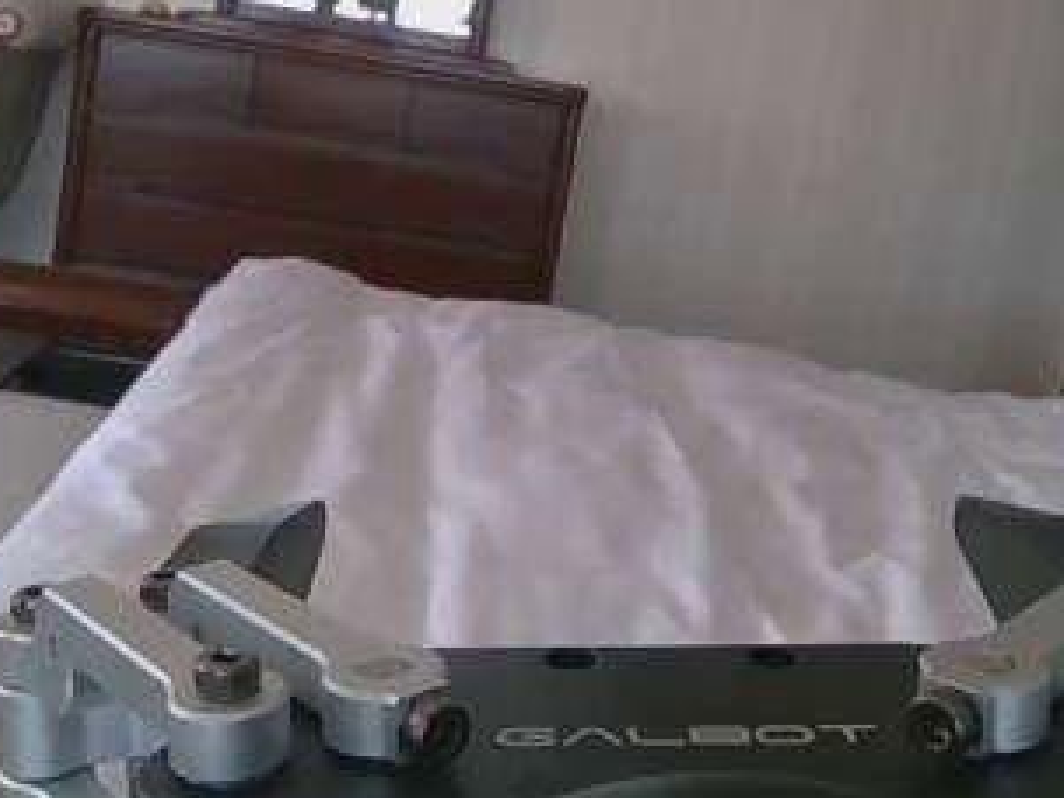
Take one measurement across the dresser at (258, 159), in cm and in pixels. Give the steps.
Real size ≈ 113.7 cm
Edges: (70, 131), (565, 206)
Size in the image = √((565 − 70)² + (206 − 131)²) = 501 px
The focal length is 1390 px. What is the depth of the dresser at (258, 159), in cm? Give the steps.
Depth = focal length × real size ÷ size in the image = 1390 × 113.7 ÷ 501 = 315.5 cm
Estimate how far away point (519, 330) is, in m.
1.597
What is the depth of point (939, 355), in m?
3.904
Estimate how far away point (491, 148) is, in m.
3.220
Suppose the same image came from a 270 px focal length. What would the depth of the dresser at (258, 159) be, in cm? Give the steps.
Depth = focal length × real size ÷ size in the image = 270 × 113.7 ÷ 501 = 61.3 cm
